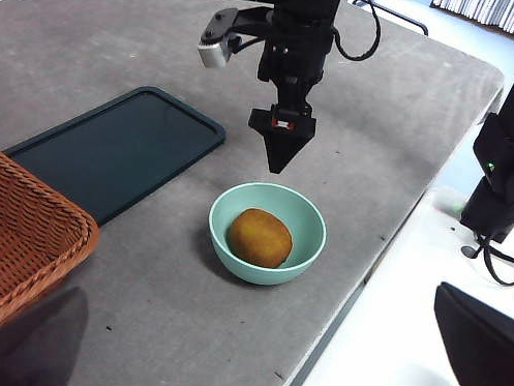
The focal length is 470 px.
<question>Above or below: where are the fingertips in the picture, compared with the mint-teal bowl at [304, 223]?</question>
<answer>below</answer>
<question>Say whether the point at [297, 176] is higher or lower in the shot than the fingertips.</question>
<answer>higher</answer>
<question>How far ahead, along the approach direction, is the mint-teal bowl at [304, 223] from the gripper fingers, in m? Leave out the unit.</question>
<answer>0.355</answer>
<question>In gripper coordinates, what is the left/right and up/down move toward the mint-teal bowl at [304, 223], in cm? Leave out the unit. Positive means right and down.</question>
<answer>4.4, 14.5</answer>
